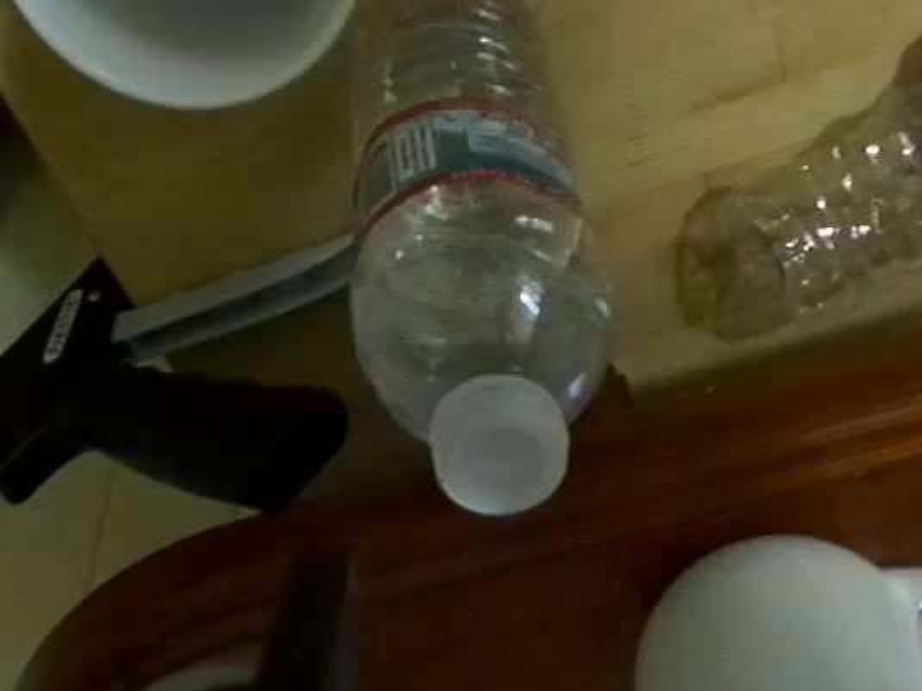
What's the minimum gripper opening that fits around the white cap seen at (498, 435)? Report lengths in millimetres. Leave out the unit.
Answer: 28
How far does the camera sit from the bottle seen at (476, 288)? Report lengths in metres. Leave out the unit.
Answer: 0.277
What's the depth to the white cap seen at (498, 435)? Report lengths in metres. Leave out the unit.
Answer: 0.255
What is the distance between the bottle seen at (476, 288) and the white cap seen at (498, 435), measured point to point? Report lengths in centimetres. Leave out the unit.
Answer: 3.9
